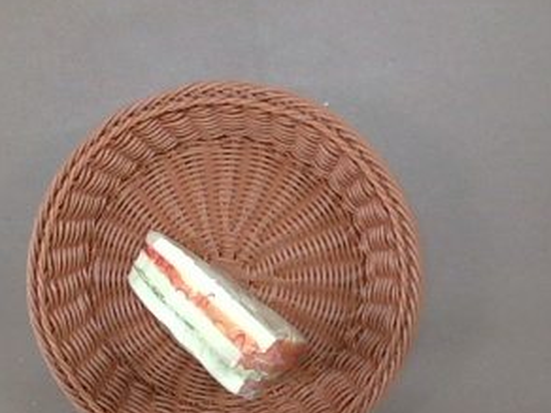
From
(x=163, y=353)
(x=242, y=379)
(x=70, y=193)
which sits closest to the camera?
(x=242, y=379)

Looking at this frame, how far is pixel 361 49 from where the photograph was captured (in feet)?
1.949

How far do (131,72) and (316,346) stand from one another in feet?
0.860

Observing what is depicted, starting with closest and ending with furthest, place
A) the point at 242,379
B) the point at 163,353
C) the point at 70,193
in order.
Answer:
the point at 242,379 → the point at 70,193 → the point at 163,353

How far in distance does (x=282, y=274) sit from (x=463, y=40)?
0.759ft

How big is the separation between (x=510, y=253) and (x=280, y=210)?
0.627ft

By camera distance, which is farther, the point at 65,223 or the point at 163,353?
the point at 163,353

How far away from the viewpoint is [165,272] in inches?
20.86

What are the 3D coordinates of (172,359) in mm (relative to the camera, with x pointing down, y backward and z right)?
(124, -580, -84)

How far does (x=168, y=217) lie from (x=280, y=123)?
11.5 cm

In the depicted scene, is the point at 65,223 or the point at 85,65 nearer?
the point at 65,223

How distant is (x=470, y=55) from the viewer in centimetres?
59.7

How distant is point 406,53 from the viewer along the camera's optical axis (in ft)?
1.952

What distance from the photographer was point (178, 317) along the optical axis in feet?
1.669

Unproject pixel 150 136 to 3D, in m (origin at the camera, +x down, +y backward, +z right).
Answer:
(-0.051, -0.554, -0.095)

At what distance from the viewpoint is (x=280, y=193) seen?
0.578m

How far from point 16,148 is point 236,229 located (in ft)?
0.622

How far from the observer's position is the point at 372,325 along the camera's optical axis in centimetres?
56.4

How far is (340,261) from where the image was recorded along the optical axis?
581 millimetres

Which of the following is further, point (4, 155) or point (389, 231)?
point (4, 155)

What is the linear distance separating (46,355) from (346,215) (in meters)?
0.254

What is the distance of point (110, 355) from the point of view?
57.5 centimetres

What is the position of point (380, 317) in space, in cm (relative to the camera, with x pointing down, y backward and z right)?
(8.6, -56.0, 8.0)
